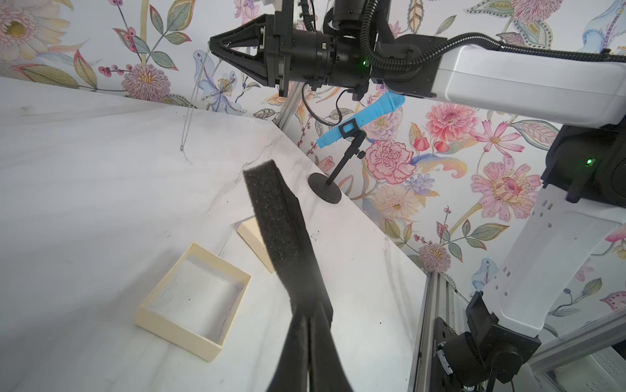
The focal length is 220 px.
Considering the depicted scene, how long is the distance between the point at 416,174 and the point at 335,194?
0.853 ft

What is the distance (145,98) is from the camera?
0.49 meters

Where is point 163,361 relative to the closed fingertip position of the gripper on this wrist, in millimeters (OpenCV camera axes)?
(-136, 97, 108)

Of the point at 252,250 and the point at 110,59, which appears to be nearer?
the point at 252,250

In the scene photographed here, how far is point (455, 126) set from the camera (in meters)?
0.60

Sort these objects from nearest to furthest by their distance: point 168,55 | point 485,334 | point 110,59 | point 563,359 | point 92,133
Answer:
point 485,334 < point 92,133 < point 110,59 < point 168,55 < point 563,359

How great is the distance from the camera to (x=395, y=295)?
0.47 m

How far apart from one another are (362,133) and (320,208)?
0.21 metres

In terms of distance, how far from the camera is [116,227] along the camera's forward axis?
26.4 cm

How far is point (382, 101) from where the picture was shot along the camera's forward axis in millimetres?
522

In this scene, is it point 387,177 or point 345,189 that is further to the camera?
point 345,189

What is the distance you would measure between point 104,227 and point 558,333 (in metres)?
0.93

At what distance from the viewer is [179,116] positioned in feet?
1.68

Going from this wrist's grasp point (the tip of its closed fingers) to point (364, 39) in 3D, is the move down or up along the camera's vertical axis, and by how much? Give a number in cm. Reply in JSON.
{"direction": "up", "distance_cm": 21.2}

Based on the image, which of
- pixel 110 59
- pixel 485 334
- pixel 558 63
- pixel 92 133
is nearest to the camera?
pixel 558 63

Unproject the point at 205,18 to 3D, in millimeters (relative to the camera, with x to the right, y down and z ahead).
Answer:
(-230, -354, 481)

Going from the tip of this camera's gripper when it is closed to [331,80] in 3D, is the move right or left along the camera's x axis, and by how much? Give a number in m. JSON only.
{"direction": "right", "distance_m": 0.027}

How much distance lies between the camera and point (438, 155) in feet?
2.08

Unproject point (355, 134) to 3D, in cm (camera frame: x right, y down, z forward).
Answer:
(11.7, -13.5, 56.1)

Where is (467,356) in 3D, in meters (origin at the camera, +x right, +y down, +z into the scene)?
(0.248, 0.242, 0.344)

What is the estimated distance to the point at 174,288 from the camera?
25.1 centimetres

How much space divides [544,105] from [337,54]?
22.3 cm

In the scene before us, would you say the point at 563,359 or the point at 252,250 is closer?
the point at 252,250

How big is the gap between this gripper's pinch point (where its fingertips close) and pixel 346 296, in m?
0.32

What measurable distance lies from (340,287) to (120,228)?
0.34 m

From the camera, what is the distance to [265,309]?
29.2cm

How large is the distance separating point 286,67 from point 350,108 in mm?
529
